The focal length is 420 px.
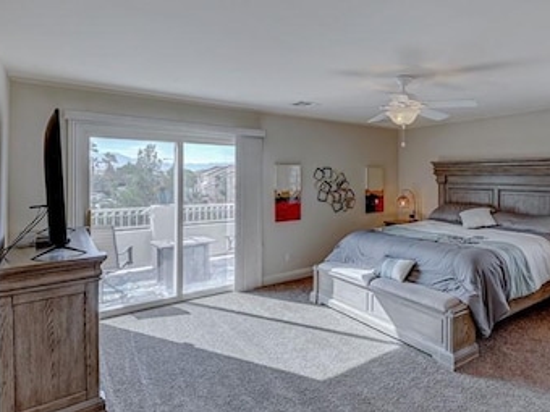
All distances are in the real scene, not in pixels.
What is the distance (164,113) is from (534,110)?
4555mm

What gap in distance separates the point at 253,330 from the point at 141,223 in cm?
182

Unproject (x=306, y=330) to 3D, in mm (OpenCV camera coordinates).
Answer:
(348, 1183, 4134)

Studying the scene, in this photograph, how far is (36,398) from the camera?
2916 millimetres

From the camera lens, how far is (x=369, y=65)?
3.15 m

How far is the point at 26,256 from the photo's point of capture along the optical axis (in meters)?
3.11

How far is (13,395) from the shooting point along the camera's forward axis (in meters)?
2.86

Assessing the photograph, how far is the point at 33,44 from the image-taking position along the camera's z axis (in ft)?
10.5

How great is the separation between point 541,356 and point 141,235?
4.23 meters

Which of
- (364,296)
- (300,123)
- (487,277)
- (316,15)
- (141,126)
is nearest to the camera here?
(316,15)

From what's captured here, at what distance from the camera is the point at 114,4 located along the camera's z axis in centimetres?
235

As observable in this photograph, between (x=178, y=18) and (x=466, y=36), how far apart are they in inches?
67.5

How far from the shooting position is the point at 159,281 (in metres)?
5.35

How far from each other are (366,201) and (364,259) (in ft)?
7.52

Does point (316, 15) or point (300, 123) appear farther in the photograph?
point (300, 123)

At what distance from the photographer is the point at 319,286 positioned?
492cm

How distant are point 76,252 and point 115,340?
60.7 inches

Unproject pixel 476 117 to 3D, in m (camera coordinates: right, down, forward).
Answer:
(2.90, -1.28, 5.46)

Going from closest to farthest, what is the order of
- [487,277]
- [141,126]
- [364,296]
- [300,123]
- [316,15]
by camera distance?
[316,15] < [487,277] < [364,296] < [141,126] < [300,123]

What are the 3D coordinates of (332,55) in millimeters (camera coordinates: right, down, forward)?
(431, -1099, 2954)

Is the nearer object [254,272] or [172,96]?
[172,96]

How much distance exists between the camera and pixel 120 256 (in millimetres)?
5091

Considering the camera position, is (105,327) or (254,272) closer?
(105,327)
